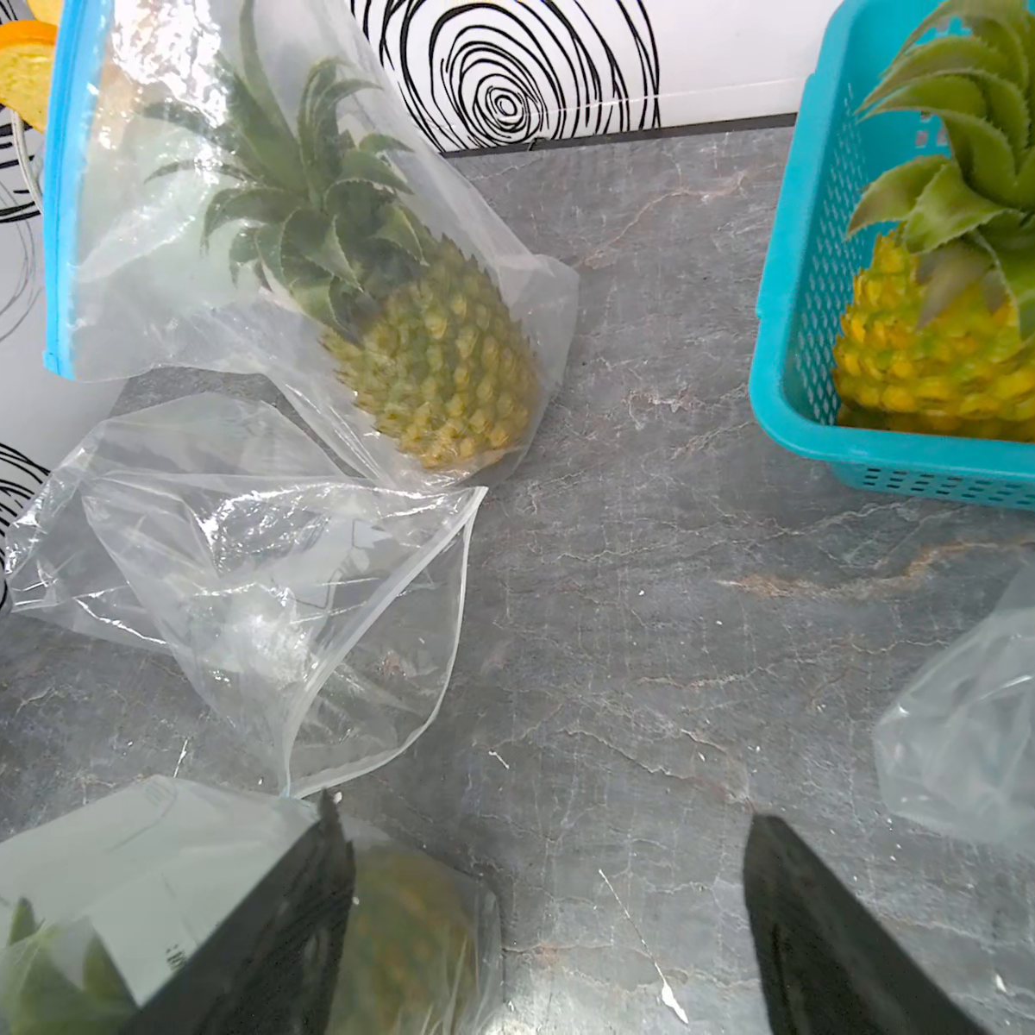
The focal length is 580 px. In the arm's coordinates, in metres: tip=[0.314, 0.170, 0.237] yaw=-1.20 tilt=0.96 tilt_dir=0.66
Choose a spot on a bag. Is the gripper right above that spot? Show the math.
Bag: pixel (268, 235)
Where the gripper would land: (724, 819)
Error right in the image ≈ -0.133 m
Error up in the image ≈ 0.204 m
Image right, in the arm's axes = (cos(yaw), sin(yaw)) = (cos(-1.20), sin(-1.20)) = (0.362, -0.932)
Image up, in the arm's axes = (-sin(yaw), cos(yaw)) = (0.932, 0.362)
Move = error right * image right + error up * image up = -0.133 * (0.362, -0.932) + 0.204 * (0.932, 0.362) = (0.142, 0.198) m
Target = tip + move = (0.314, 0.170) + (0.142, 0.198) = (0.456, 0.368) m
Distance to move = sqrt(0.142^2 + 0.198^2) = 0.244 m
Lined up (within 0.02 m)? 0.244 >= 0.02, so no
